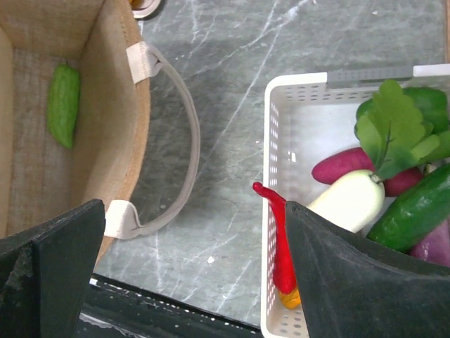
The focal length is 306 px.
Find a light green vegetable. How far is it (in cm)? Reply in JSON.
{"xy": [63, 104], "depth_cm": 47.5}
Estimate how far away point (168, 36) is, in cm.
47.5
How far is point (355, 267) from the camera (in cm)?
7.8
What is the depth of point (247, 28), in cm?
43.6
